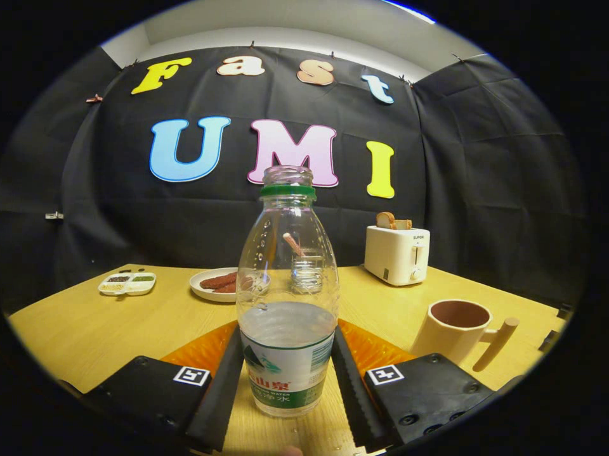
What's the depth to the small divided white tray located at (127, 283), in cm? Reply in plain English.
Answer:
Around 35.2 cm.
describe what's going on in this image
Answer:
A gripper is around a partly filled plastic bottle on a wooden table, with kitchen items nearby and a black curtain with cutout letters behind.
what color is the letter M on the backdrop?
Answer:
Pink
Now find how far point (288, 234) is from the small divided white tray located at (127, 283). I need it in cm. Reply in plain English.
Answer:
About 51.0 cm, straight-line.
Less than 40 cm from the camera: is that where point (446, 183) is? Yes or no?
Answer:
no
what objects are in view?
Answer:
A plastic bottle, a toaster with bread, a mug, a plate of food, a small divided tray, a glass jar, gripper fingers and cutout letters on a black curtain.
